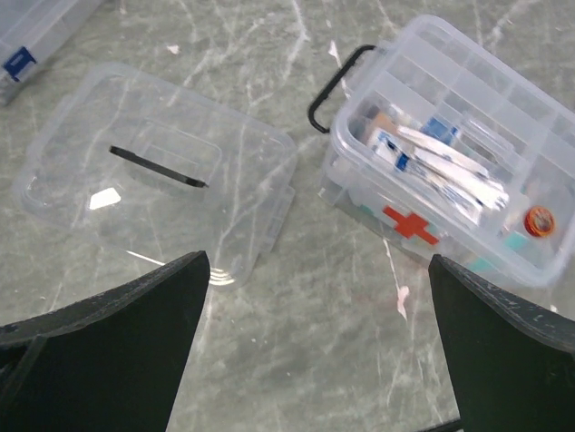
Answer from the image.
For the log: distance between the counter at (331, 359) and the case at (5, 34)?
16.4 in

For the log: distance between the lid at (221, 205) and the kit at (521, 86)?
11.6 in

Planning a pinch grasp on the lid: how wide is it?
9.7 in

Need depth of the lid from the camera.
15.2 in

